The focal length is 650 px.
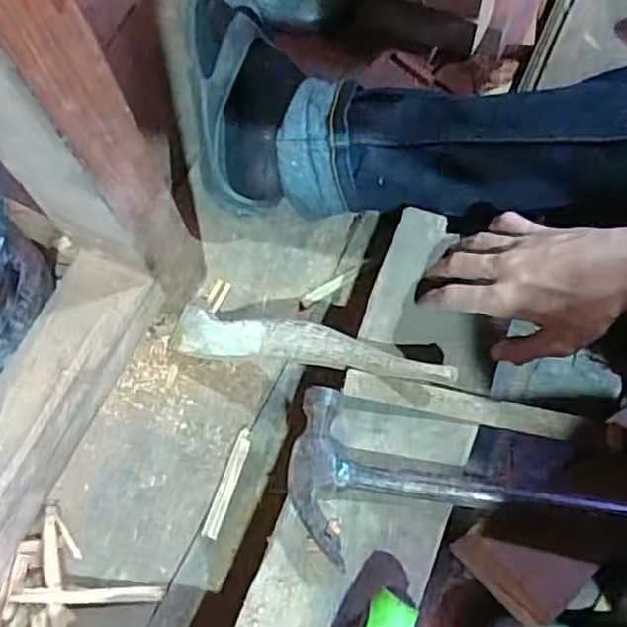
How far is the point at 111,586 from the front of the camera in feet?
1.821

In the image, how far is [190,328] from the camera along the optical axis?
0.620m

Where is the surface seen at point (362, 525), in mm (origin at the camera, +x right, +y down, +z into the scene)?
(36, 155, 475)

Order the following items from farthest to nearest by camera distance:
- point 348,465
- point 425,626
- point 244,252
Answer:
point 244,252, point 425,626, point 348,465

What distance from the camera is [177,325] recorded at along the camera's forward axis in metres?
0.633

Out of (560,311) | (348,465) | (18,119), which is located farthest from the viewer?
(348,465)

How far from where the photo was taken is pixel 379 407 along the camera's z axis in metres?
0.505

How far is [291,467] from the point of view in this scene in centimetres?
47.8

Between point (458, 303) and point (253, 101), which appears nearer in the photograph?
point (458, 303)

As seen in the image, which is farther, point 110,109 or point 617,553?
point 617,553

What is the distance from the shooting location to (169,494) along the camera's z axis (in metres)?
0.584

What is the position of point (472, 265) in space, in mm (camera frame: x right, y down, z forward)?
(117, -35, 478)

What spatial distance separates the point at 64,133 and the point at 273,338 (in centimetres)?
24.4

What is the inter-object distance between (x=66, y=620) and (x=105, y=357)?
222 millimetres

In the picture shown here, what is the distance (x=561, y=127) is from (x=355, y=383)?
259 millimetres

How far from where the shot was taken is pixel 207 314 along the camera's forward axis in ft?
2.009

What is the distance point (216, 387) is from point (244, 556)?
15.5 cm

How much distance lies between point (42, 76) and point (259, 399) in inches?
13.84

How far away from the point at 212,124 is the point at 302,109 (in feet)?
0.325

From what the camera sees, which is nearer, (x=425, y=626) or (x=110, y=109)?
(x=110, y=109)

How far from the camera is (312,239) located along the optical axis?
2.188 ft

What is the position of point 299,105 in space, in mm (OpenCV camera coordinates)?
(-13, -189, 589)

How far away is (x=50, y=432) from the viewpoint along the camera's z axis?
0.518m
